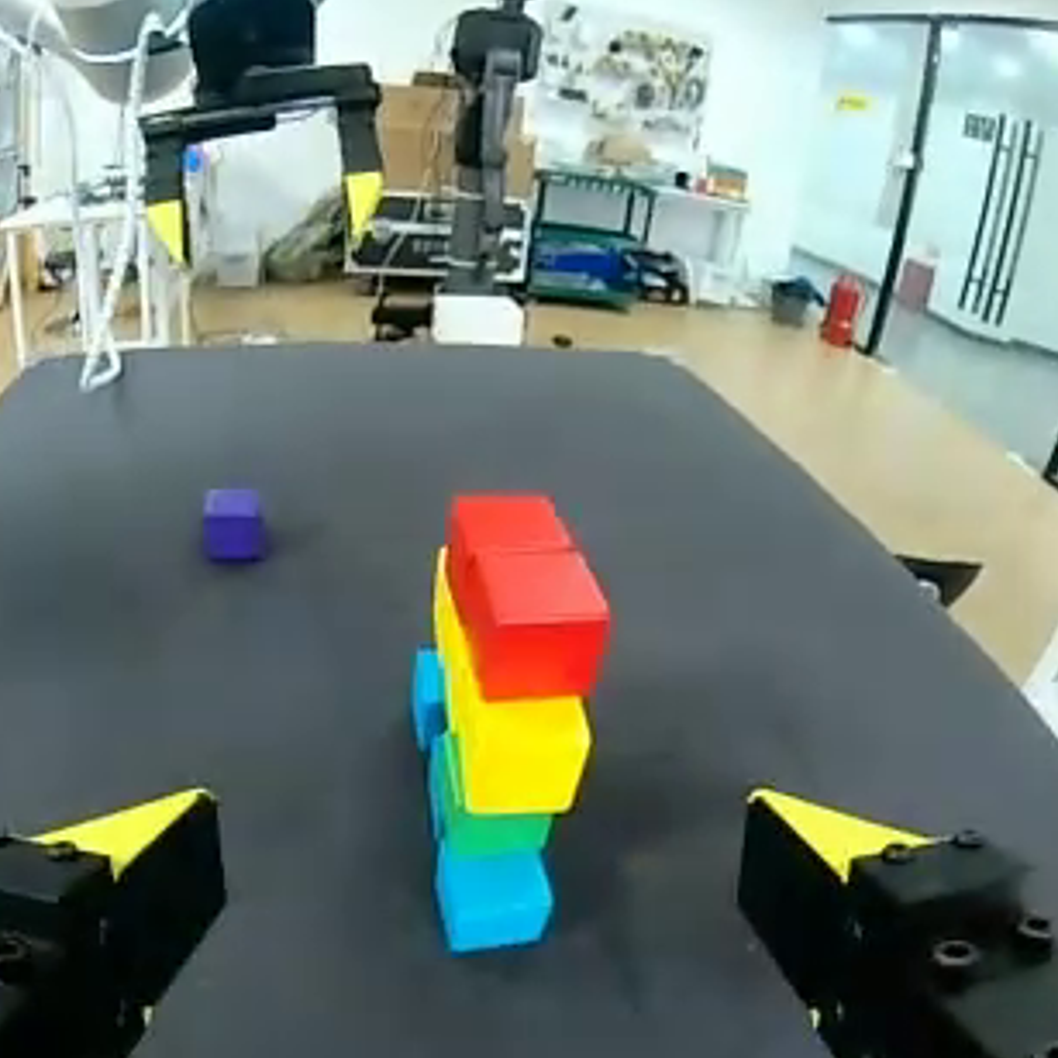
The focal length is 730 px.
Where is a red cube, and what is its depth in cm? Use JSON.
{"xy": [529, 604], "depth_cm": 18.2}
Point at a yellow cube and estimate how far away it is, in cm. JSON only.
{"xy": [522, 746], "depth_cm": 18.2}
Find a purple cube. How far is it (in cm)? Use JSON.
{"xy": [229, 511], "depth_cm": 36.4}
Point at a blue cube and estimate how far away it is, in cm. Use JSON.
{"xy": [497, 901], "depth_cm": 20.2}
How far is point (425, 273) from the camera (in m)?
3.517
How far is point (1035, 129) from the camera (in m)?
2.561
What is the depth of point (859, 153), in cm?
388.3
